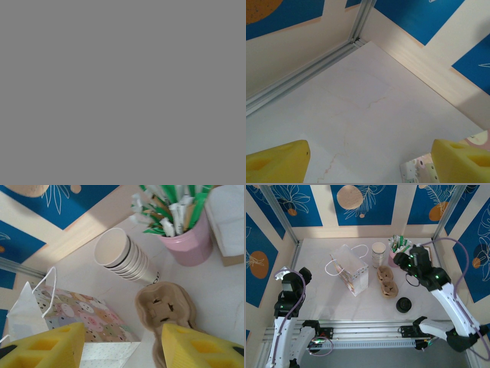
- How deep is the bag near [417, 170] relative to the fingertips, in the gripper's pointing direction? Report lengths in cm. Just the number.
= 16.6
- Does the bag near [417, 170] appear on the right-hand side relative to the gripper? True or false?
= true
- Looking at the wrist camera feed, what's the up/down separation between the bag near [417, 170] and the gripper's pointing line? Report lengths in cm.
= down 24.8
